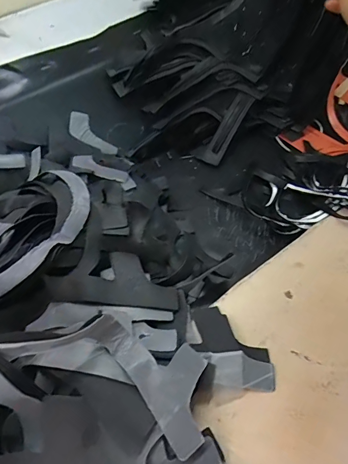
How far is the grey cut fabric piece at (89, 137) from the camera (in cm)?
47.8
